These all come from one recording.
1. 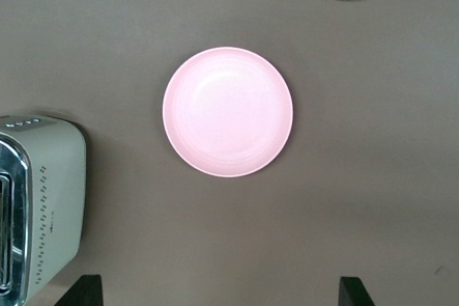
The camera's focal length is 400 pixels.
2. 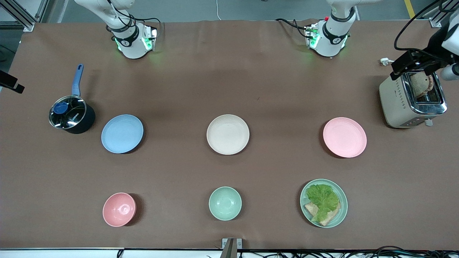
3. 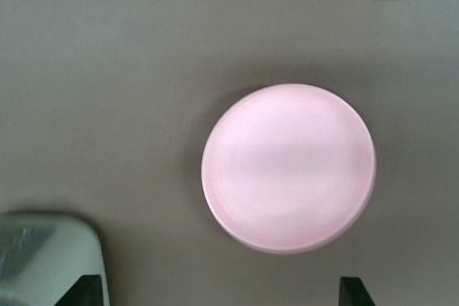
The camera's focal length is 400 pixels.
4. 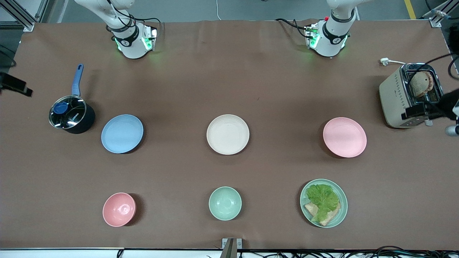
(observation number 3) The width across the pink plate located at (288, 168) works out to 20.3 centimeters.
